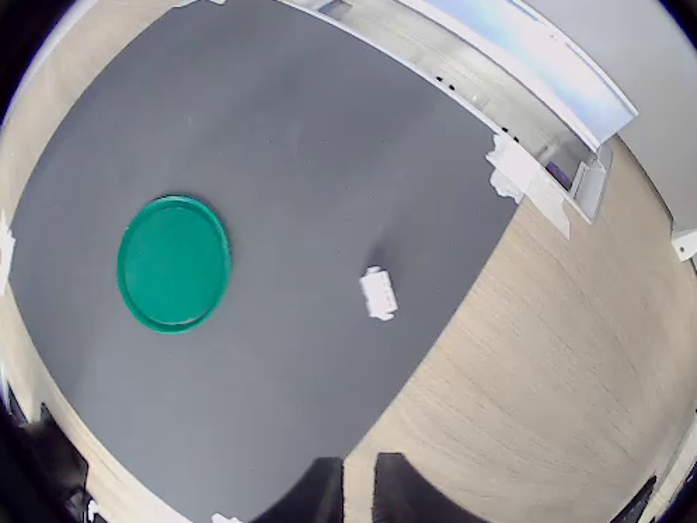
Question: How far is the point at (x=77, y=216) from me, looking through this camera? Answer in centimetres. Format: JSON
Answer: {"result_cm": 22.3}

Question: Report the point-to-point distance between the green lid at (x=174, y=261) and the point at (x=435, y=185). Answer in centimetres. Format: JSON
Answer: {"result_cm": 18.1}

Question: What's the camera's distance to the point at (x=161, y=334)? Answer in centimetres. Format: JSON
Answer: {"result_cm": 22.2}

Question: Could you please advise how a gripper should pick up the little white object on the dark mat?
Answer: Gently, by its opposite sides

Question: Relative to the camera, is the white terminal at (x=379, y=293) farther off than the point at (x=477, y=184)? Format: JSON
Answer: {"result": false}

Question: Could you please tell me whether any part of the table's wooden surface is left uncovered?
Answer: Yes, some of the wooden surface is uncovered.

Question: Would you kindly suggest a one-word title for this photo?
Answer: Workspace

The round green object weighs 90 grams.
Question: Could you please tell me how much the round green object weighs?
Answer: 90 grams

